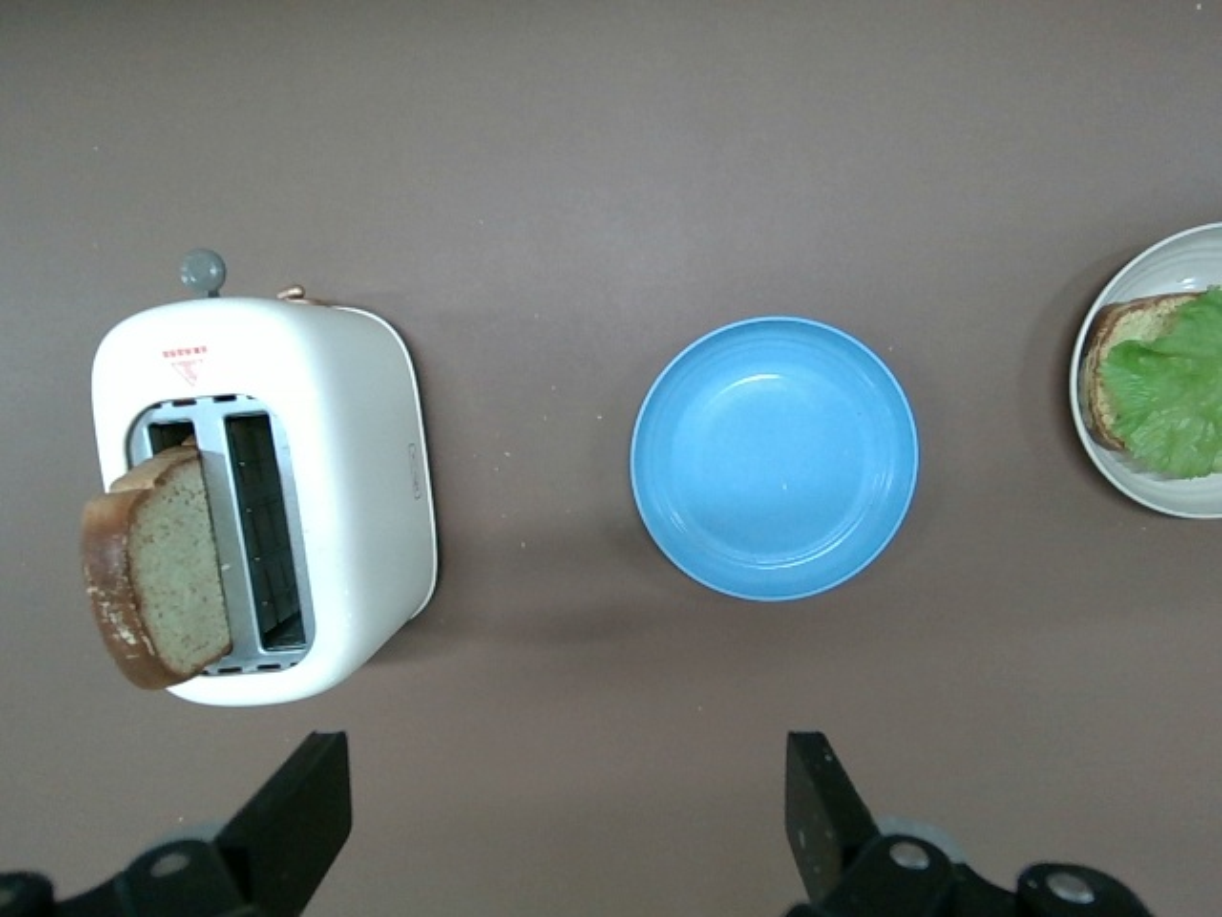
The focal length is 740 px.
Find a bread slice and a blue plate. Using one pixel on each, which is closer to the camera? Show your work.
Bread slice: pixel (146, 533), depth ~ 33.6 cm
Blue plate: pixel (774, 438), depth ~ 53.0 cm
Comparison: 33.6 < 53.0
Closer to the camera: bread slice
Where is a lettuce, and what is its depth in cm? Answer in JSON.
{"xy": [1165, 381], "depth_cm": 49.1}
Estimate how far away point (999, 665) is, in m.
0.553
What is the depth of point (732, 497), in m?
0.536
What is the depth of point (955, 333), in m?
0.522
